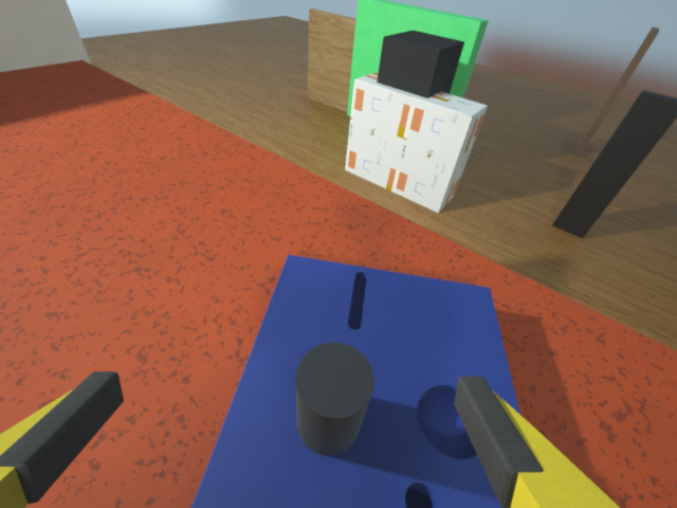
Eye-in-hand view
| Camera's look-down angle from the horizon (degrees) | 44° |
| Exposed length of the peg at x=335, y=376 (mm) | 48 mm |
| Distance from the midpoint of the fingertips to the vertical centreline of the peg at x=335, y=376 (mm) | 34 mm |
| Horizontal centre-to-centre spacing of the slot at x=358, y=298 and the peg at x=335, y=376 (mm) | 83 mm |
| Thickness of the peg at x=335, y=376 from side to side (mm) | 33 mm |
